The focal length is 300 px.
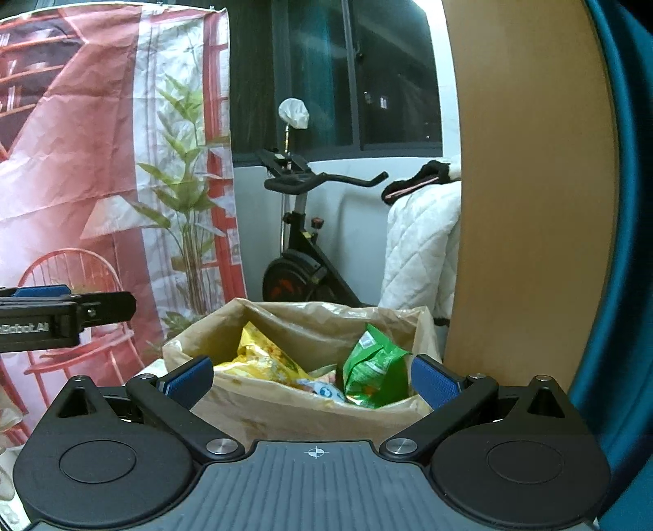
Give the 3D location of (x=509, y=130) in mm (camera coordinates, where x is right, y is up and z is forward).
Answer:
(341, 272, 405)

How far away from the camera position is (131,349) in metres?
0.94

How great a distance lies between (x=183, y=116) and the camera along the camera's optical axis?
0.90 m

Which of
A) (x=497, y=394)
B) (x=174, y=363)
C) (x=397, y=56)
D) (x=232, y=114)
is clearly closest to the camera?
(x=497, y=394)

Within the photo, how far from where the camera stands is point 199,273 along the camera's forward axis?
1.10 metres

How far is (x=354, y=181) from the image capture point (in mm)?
1324

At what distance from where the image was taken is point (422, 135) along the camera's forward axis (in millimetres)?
1211

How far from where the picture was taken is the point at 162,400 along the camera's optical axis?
70mm

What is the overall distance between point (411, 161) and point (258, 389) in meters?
1.16

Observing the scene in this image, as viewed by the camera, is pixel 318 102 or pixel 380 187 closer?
pixel 380 187

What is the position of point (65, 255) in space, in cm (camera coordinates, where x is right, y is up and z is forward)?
(-78.4, 9.6, 71.2)

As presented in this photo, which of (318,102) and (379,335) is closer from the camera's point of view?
(379,335)

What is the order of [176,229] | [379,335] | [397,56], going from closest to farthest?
1. [379,335]
2. [176,229]
3. [397,56]

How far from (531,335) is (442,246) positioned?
0.32 metres

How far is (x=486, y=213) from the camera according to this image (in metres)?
0.49

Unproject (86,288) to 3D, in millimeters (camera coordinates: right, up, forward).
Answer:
(-747, -11, 786)

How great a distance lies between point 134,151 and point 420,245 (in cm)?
93.1

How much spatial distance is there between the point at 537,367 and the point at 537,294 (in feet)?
0.52

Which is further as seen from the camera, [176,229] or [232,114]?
[232,114]

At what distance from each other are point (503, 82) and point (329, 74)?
143.8cm

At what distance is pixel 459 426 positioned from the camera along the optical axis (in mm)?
63

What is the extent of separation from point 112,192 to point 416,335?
0.96 m

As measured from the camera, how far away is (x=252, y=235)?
64.52 inches
